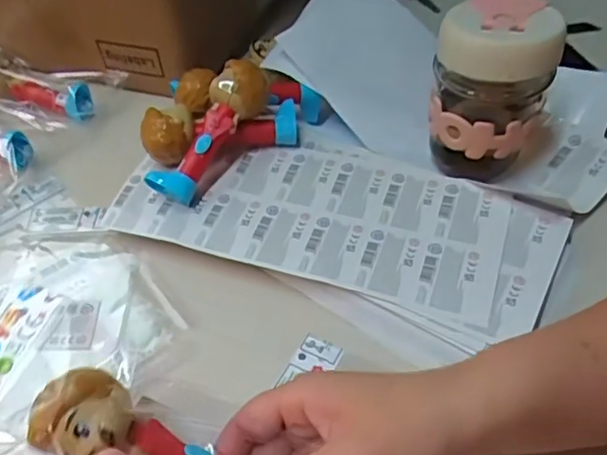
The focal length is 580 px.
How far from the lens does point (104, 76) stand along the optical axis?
57.0 cm

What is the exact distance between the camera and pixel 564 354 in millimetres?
299

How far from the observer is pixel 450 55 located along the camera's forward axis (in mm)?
406

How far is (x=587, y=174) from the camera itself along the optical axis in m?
0.455

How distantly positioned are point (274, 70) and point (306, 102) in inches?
1.57

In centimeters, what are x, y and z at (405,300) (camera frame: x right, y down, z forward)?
(6.5, 4.8, 37.7)

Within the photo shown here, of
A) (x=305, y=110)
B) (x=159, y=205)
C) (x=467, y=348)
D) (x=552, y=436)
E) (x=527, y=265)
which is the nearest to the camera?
(x=552, y=436)

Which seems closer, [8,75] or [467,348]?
[467,348]

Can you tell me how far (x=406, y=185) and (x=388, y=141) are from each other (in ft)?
0.201

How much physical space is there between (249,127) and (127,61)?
0.546ft

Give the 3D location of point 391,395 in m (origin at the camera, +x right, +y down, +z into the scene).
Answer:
(0.043, 0.083, 0.286)

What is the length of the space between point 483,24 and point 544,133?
0.396 feet

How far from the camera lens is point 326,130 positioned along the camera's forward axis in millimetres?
512

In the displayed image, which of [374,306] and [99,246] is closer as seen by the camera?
[374,306]

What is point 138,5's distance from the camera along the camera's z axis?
496 mm

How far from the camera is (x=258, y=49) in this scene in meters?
0.546

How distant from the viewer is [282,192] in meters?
0.445

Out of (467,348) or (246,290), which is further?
(246,290)

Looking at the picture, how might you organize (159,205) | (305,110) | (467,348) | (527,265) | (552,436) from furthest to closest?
1. (305,110)
2. (159,205)
3. (527,265)
4. (467,348)
5. (552,436)

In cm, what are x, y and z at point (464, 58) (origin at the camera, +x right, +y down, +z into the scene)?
(10.4, -10.9, 39.6)

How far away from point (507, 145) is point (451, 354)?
0.529ft

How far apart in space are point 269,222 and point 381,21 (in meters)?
0.231

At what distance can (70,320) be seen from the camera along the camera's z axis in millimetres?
394
